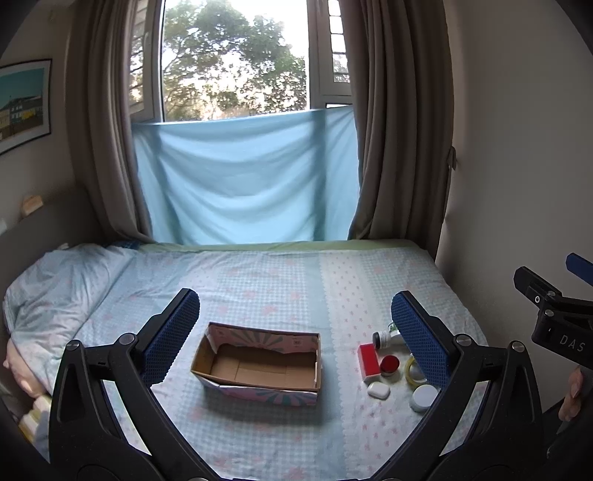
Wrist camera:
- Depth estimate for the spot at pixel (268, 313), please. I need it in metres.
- 0.736 metres.
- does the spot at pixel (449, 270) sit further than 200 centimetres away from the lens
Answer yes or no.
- No.
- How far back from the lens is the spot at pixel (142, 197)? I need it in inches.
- 45.6 inches.
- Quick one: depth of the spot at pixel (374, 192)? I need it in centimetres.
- 100.5 centimetres.
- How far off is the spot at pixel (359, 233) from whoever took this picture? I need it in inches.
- 45.8 inches.
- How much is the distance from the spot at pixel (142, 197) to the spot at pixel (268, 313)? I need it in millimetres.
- 1056 millimetres.
